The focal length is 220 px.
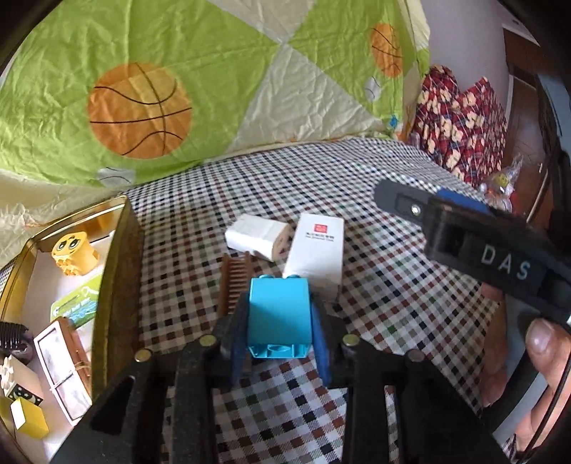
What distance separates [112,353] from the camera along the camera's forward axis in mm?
88

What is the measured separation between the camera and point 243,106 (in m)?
0.296

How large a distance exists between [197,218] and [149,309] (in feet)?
0.402

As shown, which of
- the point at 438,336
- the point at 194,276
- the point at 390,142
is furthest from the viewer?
the point at 390,142

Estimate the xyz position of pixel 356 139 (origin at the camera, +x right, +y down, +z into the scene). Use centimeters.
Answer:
(17.9, -24.0, 44.0)

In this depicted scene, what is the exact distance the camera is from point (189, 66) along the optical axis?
211 mm

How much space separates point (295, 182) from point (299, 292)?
218 millimetres

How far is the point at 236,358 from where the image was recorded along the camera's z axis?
7.4 cm

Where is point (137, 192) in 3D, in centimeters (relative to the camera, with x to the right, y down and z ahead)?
(-23.4, -8.6, 30.0)

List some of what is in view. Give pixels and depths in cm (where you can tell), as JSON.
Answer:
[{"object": "gold tin", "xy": [115, 272], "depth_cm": 12.5}, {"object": "small white block", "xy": [257, 237], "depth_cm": 18.3}, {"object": "yellow face block", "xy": [73, 251]}, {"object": "turquoise toy brick", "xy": [278, 313], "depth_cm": 10.5}, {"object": "brown comb", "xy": [232, 282], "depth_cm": 15.9}]

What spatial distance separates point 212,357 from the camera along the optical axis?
71 millimetres

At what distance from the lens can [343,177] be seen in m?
0.314

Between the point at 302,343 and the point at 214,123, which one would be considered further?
the point at 214,123

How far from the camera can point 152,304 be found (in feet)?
0.505

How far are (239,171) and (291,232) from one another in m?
0.167

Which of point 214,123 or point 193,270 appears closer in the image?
point 193,270

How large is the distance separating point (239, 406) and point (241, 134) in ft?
1.181

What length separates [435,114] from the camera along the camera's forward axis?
0.482 meters
